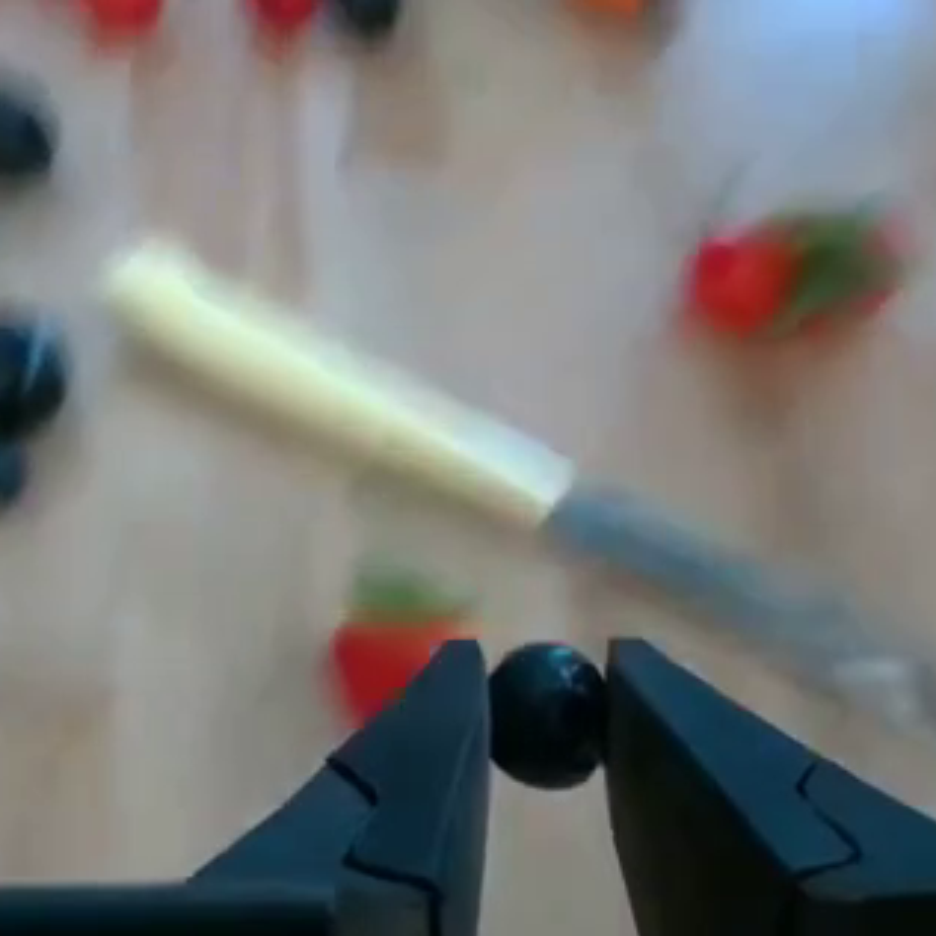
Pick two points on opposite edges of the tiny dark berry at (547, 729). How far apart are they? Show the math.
True size ≈ 1.5 cm
Opposite edges: (547, 644), (547, 789)
Apparent size = 789 − 644 = 145 px
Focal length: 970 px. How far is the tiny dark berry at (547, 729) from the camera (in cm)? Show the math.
Distance from the camera = focal length × true size ÷ apparent size = 970 × 1.5 ÷ 145 = 10.0 cm
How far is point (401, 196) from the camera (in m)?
0.251
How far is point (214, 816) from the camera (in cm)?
16.5
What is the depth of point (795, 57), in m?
0.310
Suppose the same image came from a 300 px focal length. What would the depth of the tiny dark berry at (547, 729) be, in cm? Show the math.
Distance from the camera = focal length × true size ÷ apparent size = 300 × 1.5 ÷ 145 = 3.1 cm
